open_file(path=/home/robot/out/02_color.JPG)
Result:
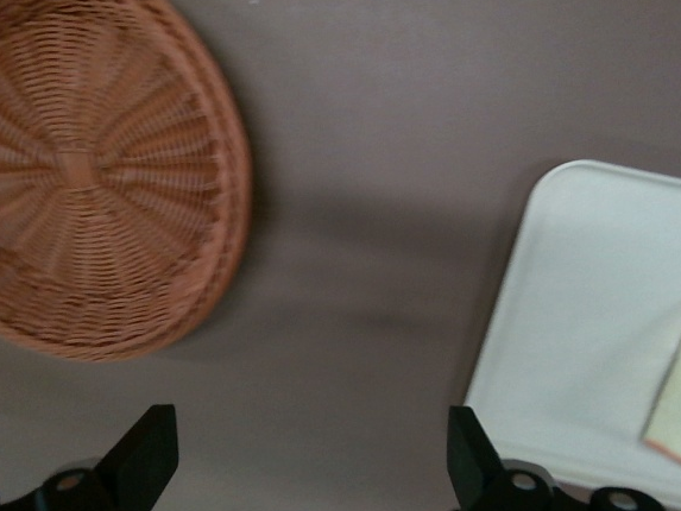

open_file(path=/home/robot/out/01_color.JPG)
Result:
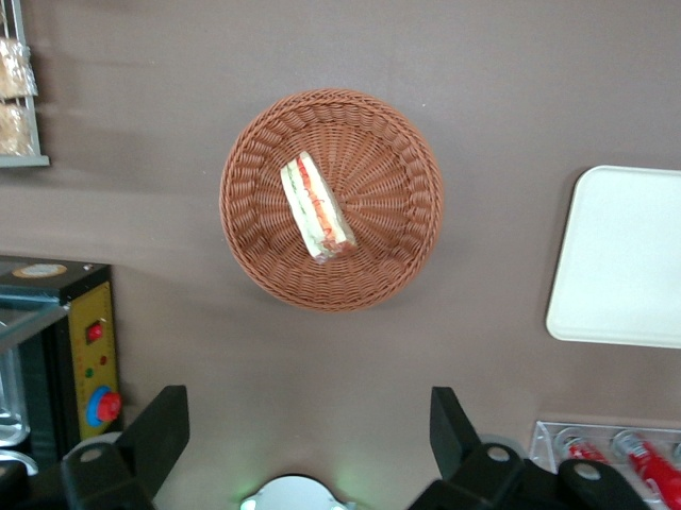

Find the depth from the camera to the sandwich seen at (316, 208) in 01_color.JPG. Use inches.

19.7

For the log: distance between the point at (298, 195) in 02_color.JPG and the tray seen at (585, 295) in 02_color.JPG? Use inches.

9.2

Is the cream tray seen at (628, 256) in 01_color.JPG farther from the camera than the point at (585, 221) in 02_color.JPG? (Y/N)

Y

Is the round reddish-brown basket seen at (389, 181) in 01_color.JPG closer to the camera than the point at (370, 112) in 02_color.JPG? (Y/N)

N

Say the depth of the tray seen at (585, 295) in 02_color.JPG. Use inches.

13.8

